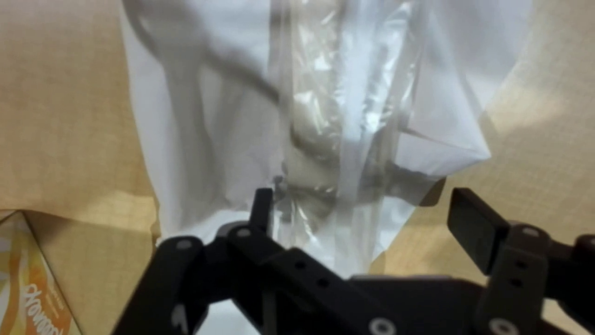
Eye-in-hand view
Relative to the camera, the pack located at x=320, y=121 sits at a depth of 14.1 centimeters.
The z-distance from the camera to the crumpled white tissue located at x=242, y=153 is 15.4 centimeters.
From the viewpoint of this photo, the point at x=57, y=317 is 18.7 centimeters away.
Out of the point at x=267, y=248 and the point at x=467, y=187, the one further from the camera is the point at x=467, y=187.
